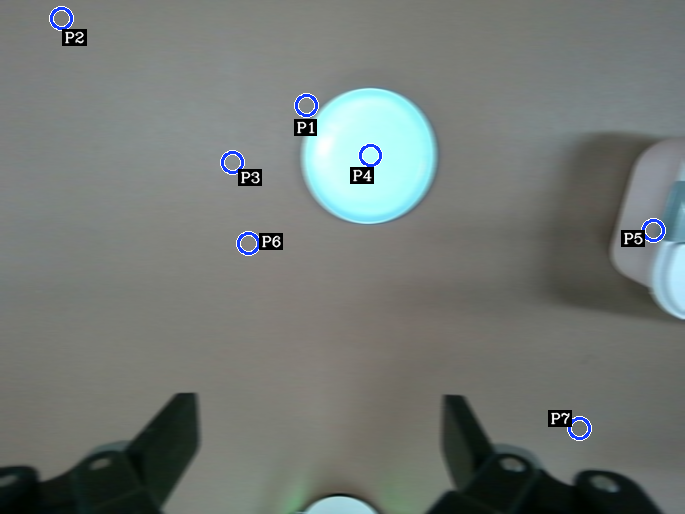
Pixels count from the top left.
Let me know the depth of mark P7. around 0.668 m
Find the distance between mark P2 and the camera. around 0.579 m
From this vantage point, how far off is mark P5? around 0.499 m
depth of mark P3 around 0.609 m
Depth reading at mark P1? around 0.588 m
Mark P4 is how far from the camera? around 0.592 m
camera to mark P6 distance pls around 0.633 m
